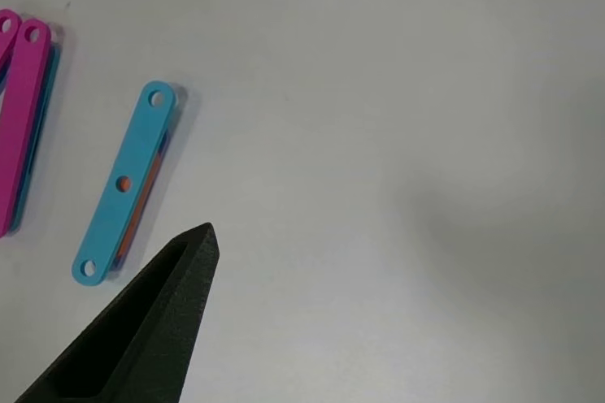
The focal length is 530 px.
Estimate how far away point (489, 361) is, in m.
0.262
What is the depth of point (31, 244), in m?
0.310
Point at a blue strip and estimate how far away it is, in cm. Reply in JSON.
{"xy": [150, 119], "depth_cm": 28.7}
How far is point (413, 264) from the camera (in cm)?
27.1
